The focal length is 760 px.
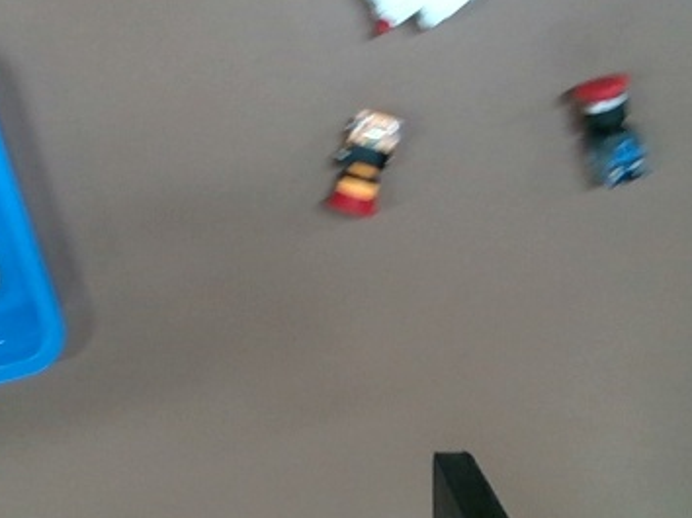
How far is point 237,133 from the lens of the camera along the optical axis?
587mm

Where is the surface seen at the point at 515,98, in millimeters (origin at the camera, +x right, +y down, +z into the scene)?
(130, -126, 599)

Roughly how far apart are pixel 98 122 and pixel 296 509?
37.0 centimetres

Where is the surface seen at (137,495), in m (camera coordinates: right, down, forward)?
(-0.182, 0.205, 0.658)

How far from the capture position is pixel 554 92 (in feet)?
1.970

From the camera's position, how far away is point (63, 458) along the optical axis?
644 millimetres

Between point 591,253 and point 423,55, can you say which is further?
point 591,253

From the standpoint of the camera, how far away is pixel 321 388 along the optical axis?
64.7 centimetres

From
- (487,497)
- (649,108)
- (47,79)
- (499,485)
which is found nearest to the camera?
(487,497)

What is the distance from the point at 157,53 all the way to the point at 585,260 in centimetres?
38.1

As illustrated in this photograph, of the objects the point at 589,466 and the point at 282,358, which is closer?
the point at 282,358

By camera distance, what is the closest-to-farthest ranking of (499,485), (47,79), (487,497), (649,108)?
(487,497), (47,79), (649,108), (499,485)

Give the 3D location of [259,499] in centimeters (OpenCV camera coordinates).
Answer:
(-7.7, 20.7, 66.8)

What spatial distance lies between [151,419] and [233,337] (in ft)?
0.336

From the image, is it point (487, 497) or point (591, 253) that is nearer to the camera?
point (487, 497)

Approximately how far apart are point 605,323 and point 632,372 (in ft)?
0.163

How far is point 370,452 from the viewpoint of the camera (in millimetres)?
665

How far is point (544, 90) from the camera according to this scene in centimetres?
60.0

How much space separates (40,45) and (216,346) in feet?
0.921

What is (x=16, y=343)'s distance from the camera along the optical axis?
23.87 inches

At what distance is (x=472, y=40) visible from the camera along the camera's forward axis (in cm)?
58.4

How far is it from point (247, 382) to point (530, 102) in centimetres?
32.2

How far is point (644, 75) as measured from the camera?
60.4 cm
